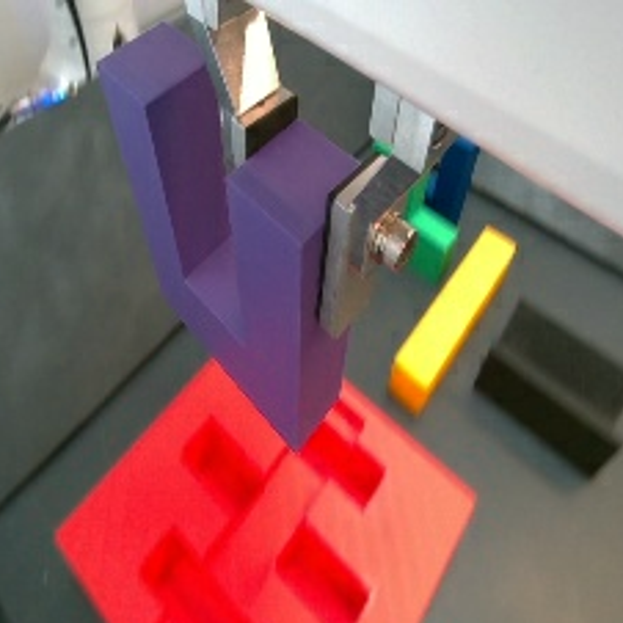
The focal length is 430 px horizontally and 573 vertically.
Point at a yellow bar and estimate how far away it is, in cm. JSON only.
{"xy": [420, 365], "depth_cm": 41.3}
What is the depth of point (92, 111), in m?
0.42
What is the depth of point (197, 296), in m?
0.20
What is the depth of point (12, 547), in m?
0.37
